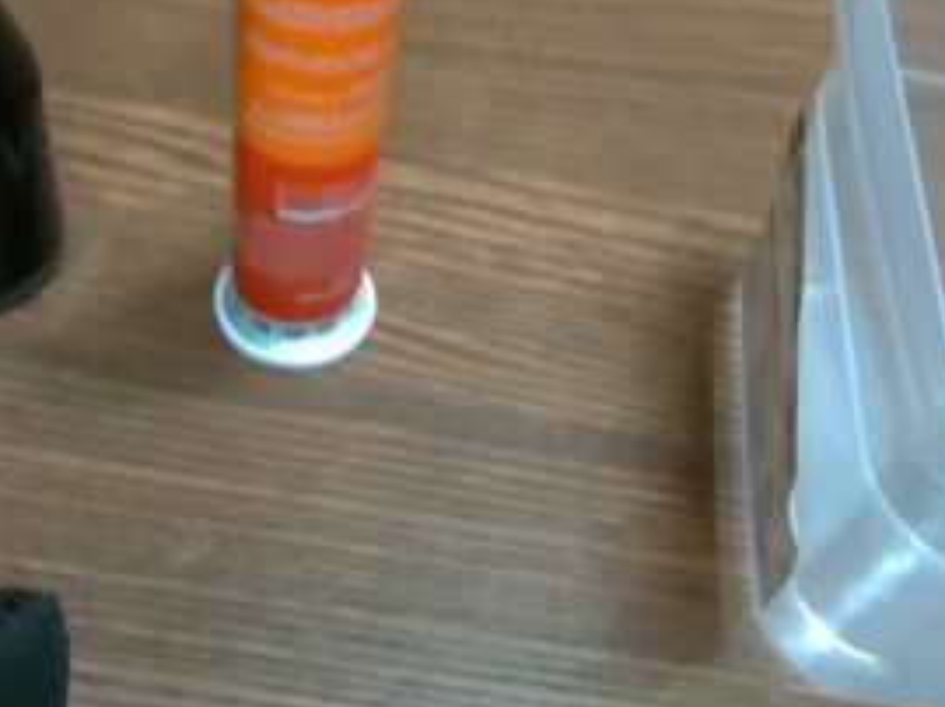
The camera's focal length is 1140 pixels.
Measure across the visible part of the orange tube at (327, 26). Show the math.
Actual size ≈ 2.5 cm
Edges: (235, 23), (396, 29)
Size in pixels = √((396 - 235)² + (29 - 23)²) = 161 px
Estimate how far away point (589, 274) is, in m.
0.28
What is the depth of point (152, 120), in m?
0.28
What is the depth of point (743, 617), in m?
0.23
